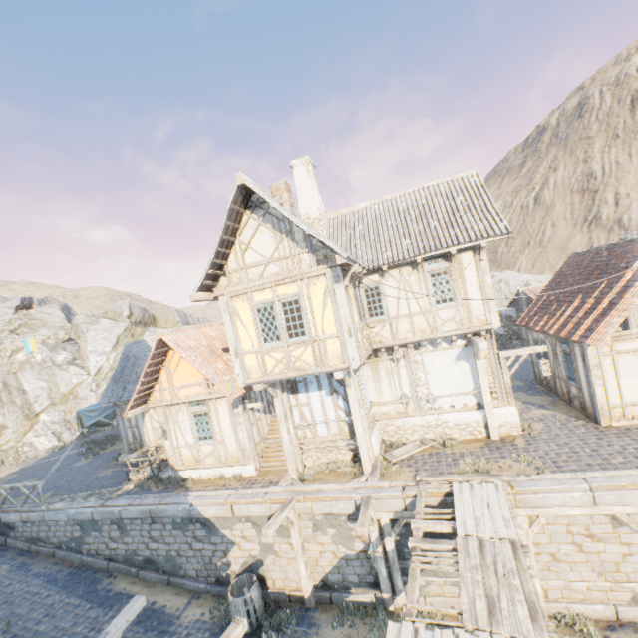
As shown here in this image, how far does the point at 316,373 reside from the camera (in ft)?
32.1

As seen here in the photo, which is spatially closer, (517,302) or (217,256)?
(217,256)

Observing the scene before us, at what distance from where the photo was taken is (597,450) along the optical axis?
960cm

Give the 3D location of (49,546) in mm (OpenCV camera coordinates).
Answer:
(-11438, 9662, 13531)

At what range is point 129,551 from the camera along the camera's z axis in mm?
12336

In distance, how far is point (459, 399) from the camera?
480 inches

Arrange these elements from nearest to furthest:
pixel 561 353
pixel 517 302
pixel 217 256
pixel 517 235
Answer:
pixel 217 256, pixel 561 353, pixel 517 302, pixel 517 235

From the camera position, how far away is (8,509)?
14039 millimetres

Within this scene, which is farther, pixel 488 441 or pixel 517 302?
pixel 517 302

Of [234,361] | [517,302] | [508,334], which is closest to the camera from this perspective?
[234,361]

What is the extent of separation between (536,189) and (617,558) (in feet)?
239

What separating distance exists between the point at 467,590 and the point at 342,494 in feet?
14.7

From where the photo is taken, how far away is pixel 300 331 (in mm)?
9805

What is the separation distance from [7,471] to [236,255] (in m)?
23.3

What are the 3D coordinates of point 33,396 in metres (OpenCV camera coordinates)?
(-29.57, 8.00, 33.03)

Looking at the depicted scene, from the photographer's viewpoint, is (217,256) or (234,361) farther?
(234,361)

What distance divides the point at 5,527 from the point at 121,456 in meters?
4.86

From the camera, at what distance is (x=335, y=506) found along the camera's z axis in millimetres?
9781

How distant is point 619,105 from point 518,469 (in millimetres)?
81830

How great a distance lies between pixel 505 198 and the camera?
234 feet

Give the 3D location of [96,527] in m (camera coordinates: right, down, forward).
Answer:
(-8.88, 8.32, 12.71)

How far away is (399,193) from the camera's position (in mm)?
13562

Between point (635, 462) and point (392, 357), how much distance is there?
7379 mm
